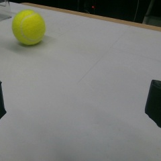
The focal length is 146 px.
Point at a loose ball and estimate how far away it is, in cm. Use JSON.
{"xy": [29, 27], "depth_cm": 26.5}
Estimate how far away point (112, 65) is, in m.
0.246
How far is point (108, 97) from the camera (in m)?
0.191
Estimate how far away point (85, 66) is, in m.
0.244
